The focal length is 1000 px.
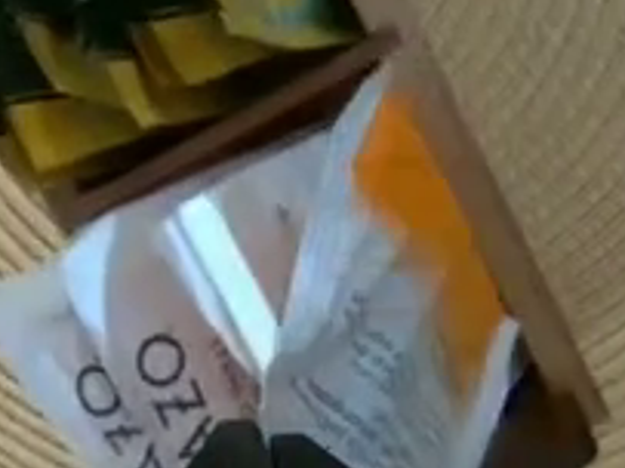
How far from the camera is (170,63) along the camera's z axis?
15.5cm

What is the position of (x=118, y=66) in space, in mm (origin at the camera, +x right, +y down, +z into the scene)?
(-30, -26, 152)

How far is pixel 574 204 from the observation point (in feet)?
0.775

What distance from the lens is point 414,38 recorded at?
18.7 centimetres

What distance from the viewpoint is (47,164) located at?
15.9 centimetres

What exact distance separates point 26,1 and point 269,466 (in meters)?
0.091

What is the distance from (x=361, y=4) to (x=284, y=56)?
0.063 feet

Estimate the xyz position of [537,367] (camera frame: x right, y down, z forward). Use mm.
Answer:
(41, 25, 193)

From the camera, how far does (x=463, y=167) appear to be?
0.617 feet

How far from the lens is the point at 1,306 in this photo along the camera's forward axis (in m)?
0.177

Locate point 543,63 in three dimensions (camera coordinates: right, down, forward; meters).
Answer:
(0.050, -0.037, 0.232)

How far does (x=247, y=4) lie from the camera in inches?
6.41

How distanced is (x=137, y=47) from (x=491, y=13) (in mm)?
102

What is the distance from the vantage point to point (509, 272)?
19.0 cm

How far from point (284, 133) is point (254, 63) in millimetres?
24

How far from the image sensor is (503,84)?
0.233 metres
